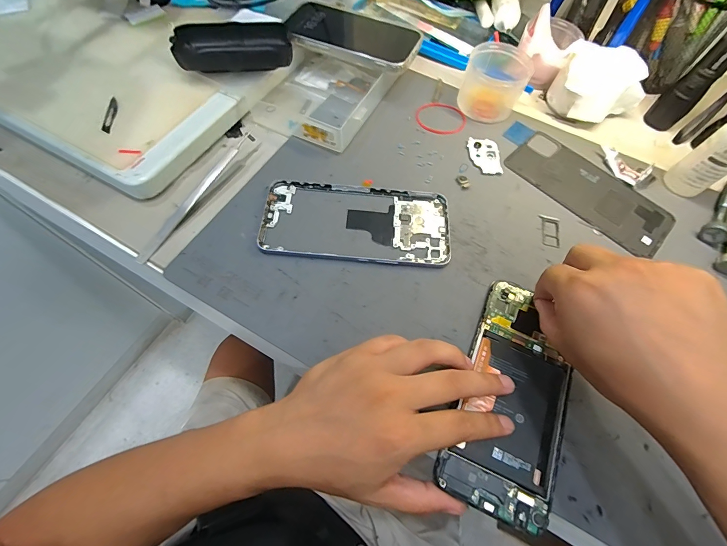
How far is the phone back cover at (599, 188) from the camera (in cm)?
32.4
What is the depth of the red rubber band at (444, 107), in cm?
36.1
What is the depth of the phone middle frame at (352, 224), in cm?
29.0
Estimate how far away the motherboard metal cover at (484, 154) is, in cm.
33.5
